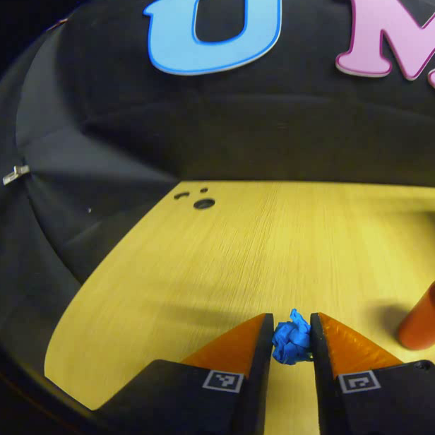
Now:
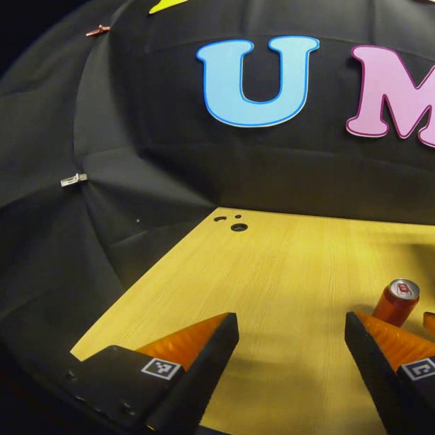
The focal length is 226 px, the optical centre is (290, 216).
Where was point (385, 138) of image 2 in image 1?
[387, 78]
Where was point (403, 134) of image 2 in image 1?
[410, 75]
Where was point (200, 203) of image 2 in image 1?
[158, 180]
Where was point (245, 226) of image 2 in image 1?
[212, 201]
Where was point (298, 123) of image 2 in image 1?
[271, 64]
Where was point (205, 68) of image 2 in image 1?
[151, 21]
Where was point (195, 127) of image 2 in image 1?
[141, 87]
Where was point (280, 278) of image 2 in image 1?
[261, 274]
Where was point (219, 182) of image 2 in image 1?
[178, 151]
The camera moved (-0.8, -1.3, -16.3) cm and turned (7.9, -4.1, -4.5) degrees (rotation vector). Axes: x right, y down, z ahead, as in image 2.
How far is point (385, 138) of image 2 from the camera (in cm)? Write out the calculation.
Same point in image 1: (387, 78)
Lens distortion: too large to triangulate
Depth ≈ 55.0 cm
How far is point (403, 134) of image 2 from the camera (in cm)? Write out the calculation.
Same point in image 1: (410, 75)
Lens distortion: too large to triangulate
Depth ≈ 52.9 cm
